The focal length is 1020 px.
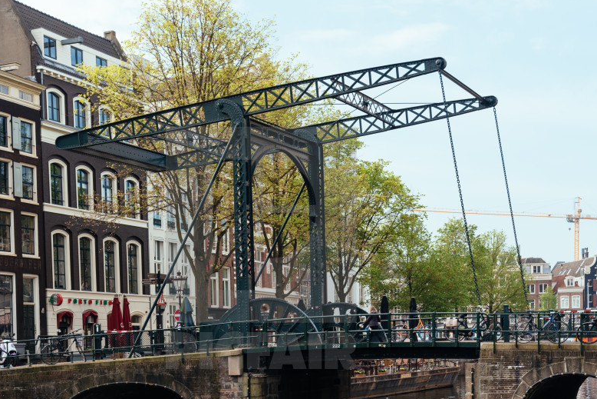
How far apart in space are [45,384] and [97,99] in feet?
66.4

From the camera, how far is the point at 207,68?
111ft

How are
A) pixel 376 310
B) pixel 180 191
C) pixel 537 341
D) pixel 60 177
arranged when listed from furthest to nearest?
pixel 376 310
pixel 60 177
pixel 180 191
pixel 537 341

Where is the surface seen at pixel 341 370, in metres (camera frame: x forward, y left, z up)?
(34.27, -1.45, -5.73)

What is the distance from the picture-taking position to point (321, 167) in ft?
99.2

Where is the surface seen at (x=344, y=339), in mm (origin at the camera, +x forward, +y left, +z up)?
(28495, -1270, -3889)

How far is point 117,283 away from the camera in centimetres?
4853

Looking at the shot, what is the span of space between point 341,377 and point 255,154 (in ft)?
32.0

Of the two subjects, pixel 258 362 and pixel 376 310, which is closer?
pixel 258 362

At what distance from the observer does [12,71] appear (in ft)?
145

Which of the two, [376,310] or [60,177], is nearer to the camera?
[60,177]

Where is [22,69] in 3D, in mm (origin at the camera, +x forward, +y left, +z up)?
(44435, 12076, 5681)

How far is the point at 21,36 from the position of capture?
4448 centimetres

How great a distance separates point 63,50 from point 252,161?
22237 millimetres

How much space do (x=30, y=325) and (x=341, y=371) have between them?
1539 cm

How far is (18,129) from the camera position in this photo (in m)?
42.2

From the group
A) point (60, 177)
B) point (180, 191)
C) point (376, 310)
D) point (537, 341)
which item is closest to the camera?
point (537, 341)

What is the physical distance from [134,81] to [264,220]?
266 inches

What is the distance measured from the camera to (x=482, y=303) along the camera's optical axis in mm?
64142

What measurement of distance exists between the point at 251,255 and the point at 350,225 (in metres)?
15.7

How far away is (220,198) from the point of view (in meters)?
33.7

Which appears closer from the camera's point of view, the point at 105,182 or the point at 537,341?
the point at 537,341

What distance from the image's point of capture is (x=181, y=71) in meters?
33.9
